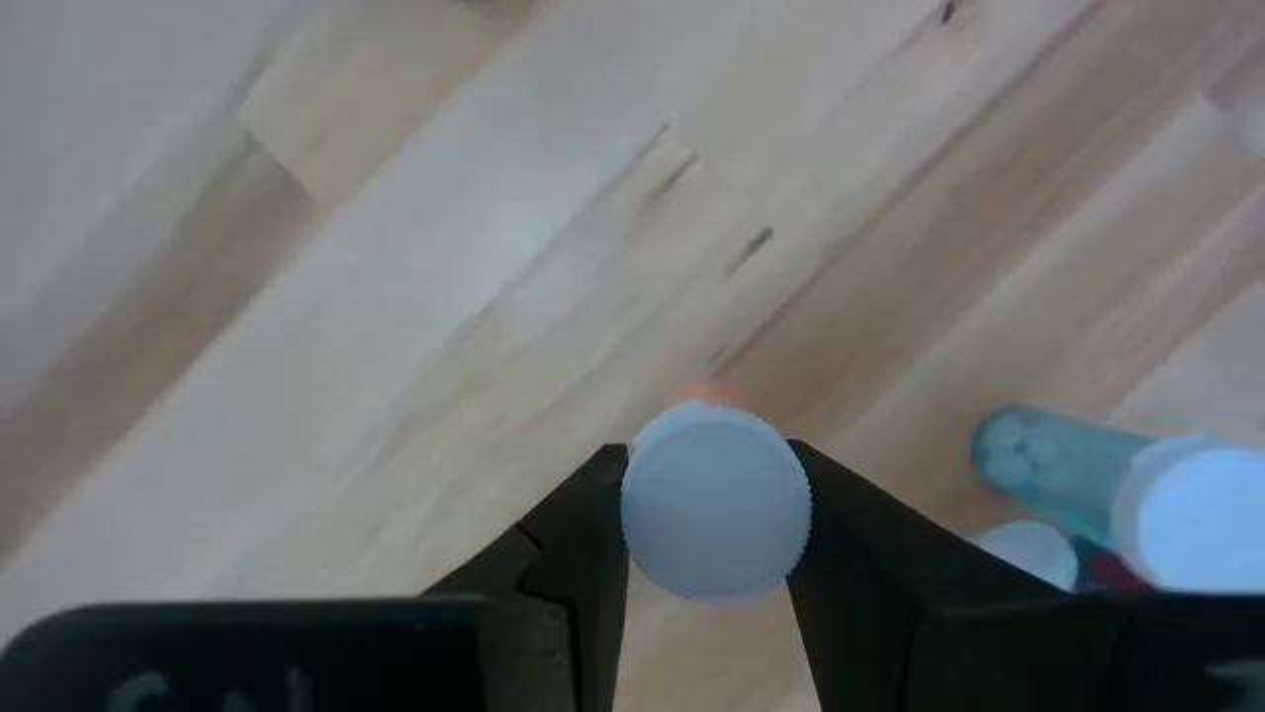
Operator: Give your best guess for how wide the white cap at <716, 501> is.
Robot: ~2.5 cm
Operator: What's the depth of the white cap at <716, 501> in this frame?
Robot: ~8.3 cm
